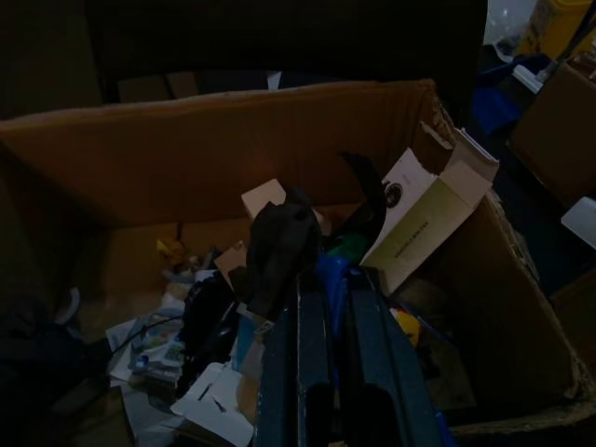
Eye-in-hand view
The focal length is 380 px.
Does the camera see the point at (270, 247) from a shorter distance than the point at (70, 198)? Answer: Yes.
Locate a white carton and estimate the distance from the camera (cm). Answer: (424, 219), 33.8 centimeters
